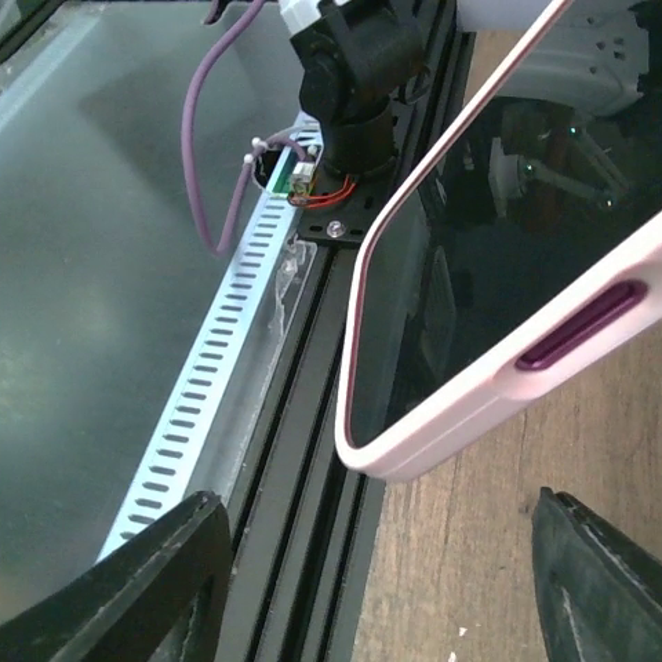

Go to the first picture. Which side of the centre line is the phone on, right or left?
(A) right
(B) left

A

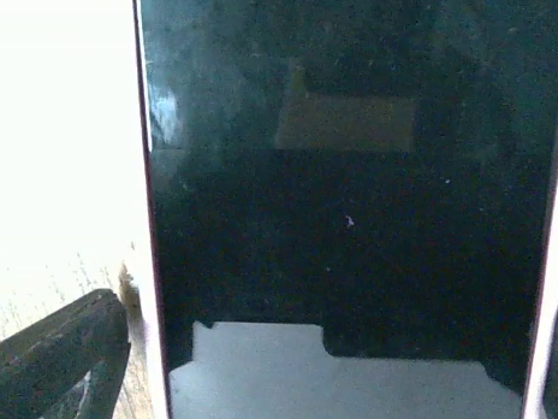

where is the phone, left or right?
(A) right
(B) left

A

